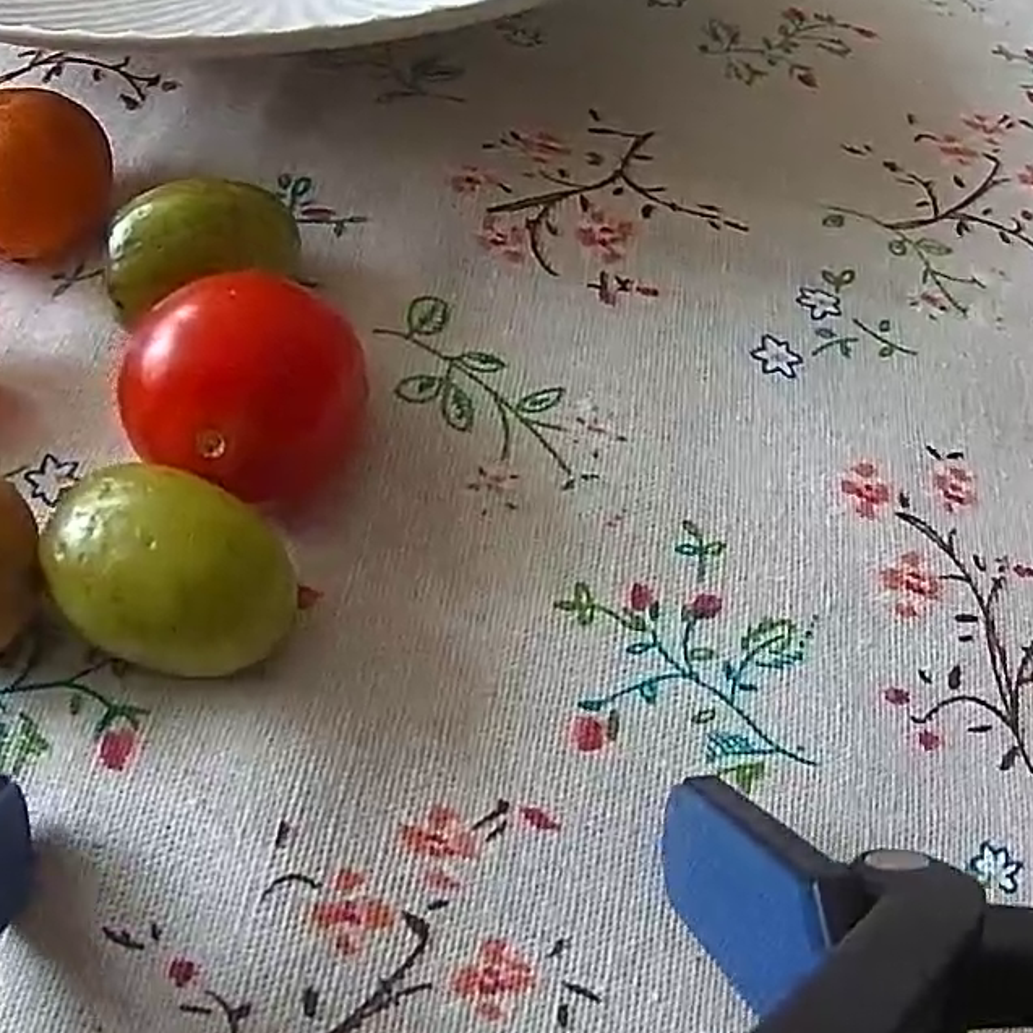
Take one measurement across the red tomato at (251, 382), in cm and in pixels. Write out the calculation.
Real size ≈ 3.7 cm
Edge pixels: (131, 333), (362, 428)
Size in pixels = √((362 − 131)² + (428 − 333)²) = 250 px
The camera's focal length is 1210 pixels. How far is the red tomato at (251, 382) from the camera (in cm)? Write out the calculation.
Distance = focal length × real size / size in pixels = 1210 × 3.7 / 250 = 17.9 cm
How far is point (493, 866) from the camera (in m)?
0.156
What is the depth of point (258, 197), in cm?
19.8
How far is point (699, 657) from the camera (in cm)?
17.4
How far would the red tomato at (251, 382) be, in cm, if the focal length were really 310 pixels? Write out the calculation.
Distance = focal length × real size / size in pixels = 310 × 3.7 / 250 = 4.6 cm
